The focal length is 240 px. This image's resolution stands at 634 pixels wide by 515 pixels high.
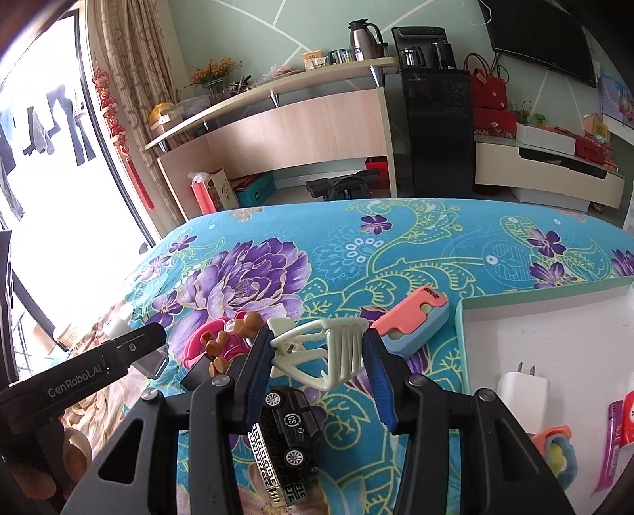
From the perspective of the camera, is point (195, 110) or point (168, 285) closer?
point (168, 285)

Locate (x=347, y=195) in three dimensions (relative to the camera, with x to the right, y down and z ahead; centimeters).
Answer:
(14.7, -35.3, 107.5)

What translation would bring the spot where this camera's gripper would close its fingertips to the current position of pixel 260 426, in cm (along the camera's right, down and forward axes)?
(-3.9, 6.8, 0.9)

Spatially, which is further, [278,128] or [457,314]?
[278,128]

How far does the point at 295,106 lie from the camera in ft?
3.74

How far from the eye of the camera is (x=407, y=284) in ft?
0.76

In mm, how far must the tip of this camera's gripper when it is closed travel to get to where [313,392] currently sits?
73

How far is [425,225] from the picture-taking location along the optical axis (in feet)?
0.94

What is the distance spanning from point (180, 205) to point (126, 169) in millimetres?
439

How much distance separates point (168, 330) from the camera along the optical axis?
258mm

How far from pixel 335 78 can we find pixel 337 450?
1.44 m

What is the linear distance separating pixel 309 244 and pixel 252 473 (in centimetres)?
27.0

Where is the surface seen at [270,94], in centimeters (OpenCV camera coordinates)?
(-26.2, -102.7, 110.9)

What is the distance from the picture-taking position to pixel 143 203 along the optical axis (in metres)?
1.17

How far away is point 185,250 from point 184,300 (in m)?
0.15

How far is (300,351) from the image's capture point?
11.9cm

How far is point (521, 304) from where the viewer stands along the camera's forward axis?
156 millimetres

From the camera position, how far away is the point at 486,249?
0.23m

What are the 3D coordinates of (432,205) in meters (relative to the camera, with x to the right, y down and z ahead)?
(0.170, -0.097, 0.317)

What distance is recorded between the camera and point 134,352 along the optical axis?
0.385 ft

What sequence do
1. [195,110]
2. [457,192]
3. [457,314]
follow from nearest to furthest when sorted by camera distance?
[457,314] < [457,192] < [195,110]

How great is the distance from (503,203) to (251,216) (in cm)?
44.3

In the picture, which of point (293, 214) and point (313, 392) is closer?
point (313, 392)

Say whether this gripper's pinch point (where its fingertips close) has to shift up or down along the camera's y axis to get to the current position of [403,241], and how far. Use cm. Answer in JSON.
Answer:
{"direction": "up", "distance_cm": 7.4}

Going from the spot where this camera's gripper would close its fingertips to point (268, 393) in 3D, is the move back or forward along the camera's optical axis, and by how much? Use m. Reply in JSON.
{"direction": "forward", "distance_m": 0.019}

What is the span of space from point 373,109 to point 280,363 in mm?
1338

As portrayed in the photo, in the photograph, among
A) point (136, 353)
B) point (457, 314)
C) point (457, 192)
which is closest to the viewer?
point (136, 353)
